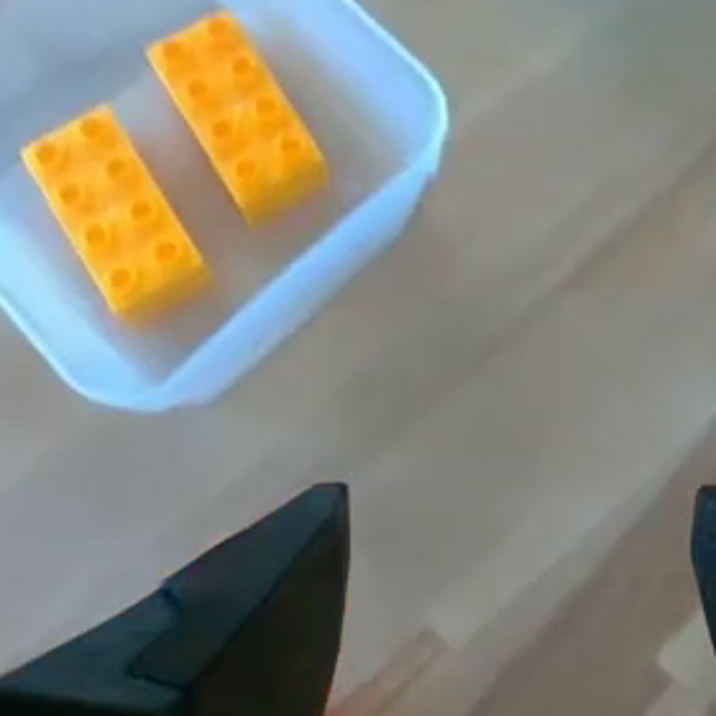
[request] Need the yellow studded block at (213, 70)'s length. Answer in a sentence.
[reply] I'd put the yellow studded block at (213, 70) at 0.067 meters.
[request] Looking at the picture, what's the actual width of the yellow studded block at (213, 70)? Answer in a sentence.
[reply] It's about 0.031 meters across.
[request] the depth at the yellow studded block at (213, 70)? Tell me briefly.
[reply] About 0.272 meters.
